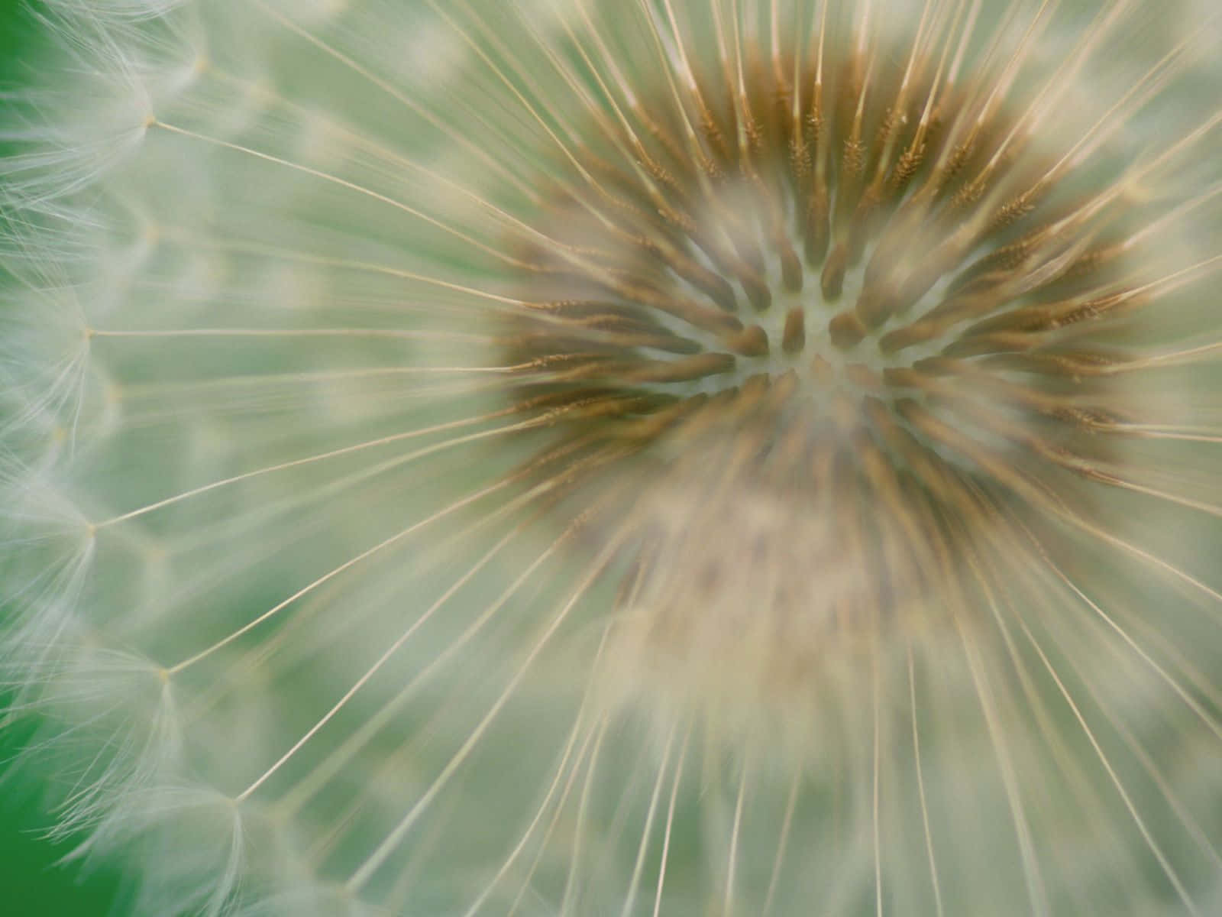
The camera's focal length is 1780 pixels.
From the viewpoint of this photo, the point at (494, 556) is 4.2 centimetres away.
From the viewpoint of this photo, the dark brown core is 4.1 centimetres away.
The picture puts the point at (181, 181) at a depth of 4.3 centimetres.
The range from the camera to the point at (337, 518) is 4.2 centimetres.
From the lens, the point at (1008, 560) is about 3.9 centimetres away.
